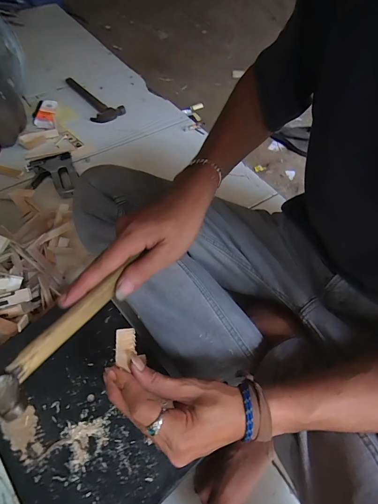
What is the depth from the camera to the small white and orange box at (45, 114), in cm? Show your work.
Edge pixels: (45, 100), (45, 129)
True size parallel to the image plane ~ 9.2 cm
Size in the image = 129 - 100 = 29 px
Focal length ~ 300 px
Depth = focal length * true size / size in the image = 300 * 9.2 / 29 = 95.2 cm
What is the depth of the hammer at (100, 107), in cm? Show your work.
Edge pixels: (65, 81), (125, 113)
True size parallel to the image plane ~ 22.6 cm
Size in the image = sqrt((125 - 65)**2 + (113 - 81)**2) = 68 px
Depth = focal length * true size / size in the image = 300 * 22.6 / 68 = 99.7 cm
